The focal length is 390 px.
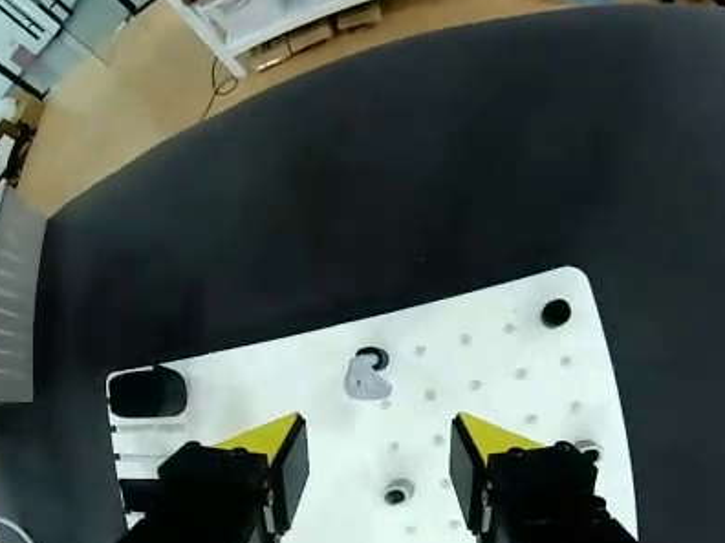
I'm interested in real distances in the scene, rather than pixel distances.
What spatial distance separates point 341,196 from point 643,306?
16.0 centimetres

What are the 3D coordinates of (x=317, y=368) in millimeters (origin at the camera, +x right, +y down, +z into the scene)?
(-21, 45, 175)

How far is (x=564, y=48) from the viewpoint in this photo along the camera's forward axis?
0.604ft

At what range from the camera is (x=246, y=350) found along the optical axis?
0.191 m

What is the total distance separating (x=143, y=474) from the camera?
0.194 meters

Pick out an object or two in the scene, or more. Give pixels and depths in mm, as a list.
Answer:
- small grey earbud (368,379): 134 mm

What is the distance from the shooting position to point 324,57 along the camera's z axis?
132.3 cm

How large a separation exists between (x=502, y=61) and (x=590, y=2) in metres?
1.380

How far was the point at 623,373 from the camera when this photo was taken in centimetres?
13.3

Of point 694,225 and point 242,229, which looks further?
point 242,229

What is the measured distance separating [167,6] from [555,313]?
10.580 ft

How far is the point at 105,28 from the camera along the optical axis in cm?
229.2

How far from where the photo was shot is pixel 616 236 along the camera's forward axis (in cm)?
15.0

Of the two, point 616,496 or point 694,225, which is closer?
point 616,496

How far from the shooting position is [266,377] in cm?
18.3

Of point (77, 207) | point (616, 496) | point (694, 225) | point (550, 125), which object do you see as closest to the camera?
point (616, 496)

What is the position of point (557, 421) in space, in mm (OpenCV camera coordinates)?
(77, 60, 133)

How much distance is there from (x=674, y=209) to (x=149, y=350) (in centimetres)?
31.6
